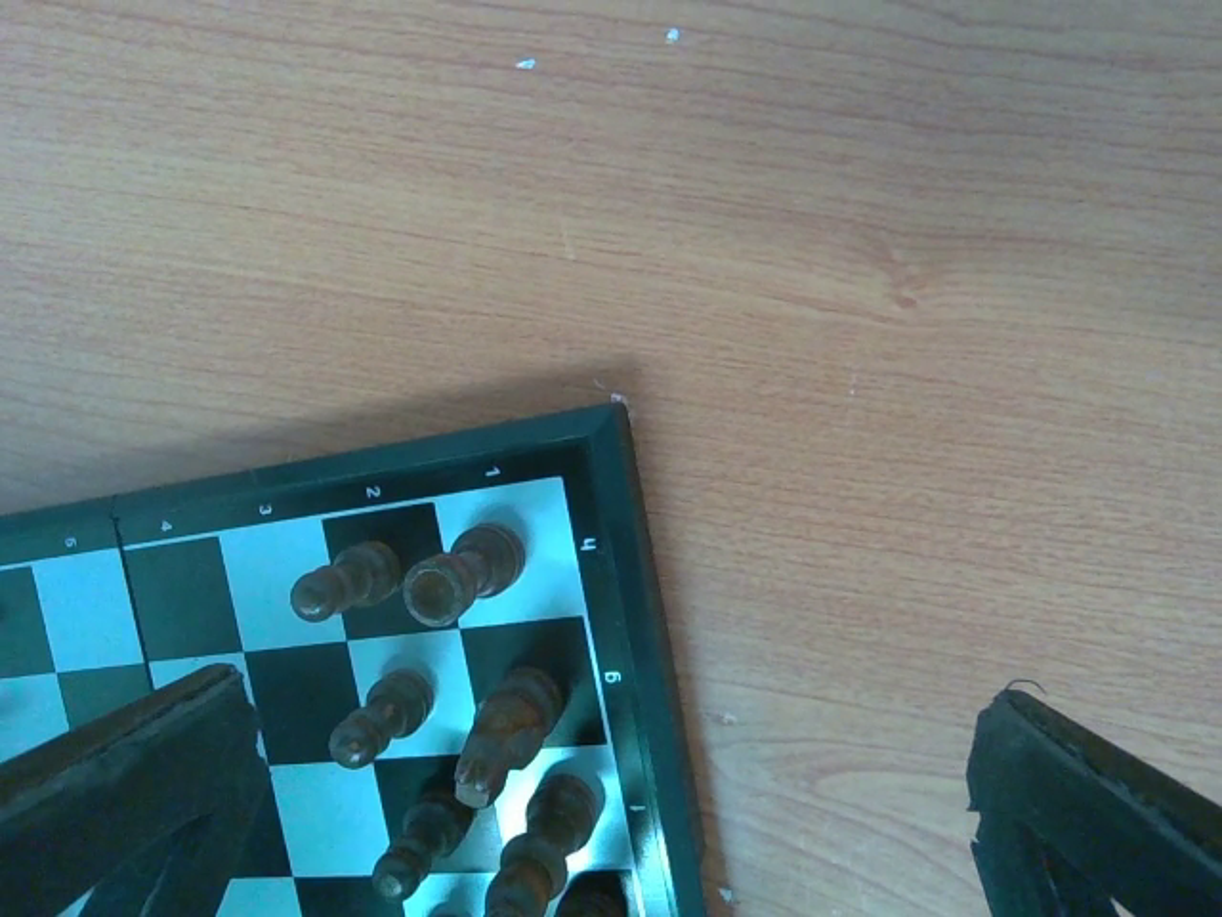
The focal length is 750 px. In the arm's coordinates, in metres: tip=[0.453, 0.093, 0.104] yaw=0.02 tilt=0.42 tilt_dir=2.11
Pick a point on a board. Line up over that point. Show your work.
Board: at (134, 591)
Where the gripper would land: (702, 565)
Error right in the picture ≈ -0.152 m
Error up in the picture ≈ -0.013 m
Picture right, in the arm's axes = (cos(yaw), sin(yaw)) = (cos(0.02), sin(0.02)) = (1.000, 0.020)
Picture up, in the arm's axes = (-sin(yaw), cos(yaw)) = (-0.020, 1.000)
Move = error right × picture right + error up × picture up = -0.152 × (1.000, 0.020) + (-0.013) × (-0.020, 1.000) = (-0.152, -0.016) m
Target = tip + move = (0.453, 0.093) + (-0.152, -0.016) = (0.301, 0.077) m
Length of the move = √((-0.152)² + (-0.016)²) = 0.153 m
Lined up already (within 0.02 m)? 0.153 ≥ 0.02, so no
